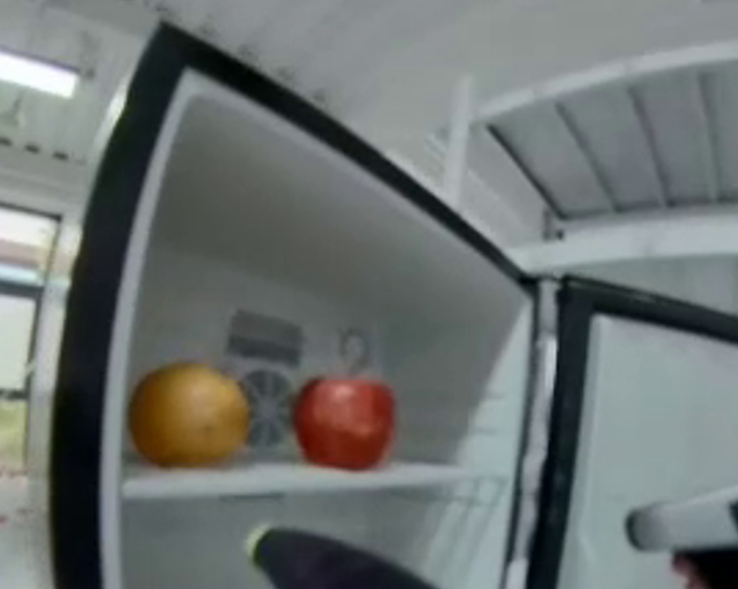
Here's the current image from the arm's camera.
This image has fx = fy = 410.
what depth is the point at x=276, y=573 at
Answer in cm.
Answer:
Approximately 11.2 centimetres.
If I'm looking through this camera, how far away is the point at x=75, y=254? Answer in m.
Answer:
Approximately 0.167 metres.
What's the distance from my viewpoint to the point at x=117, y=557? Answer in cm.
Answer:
Approximately 14.6 centimetres.
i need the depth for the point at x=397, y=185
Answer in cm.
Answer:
Approximately 30.9 centimetres.
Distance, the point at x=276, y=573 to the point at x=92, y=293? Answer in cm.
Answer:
Approximately 13.6 centimetres.
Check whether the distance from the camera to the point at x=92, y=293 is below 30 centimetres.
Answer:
Yes.
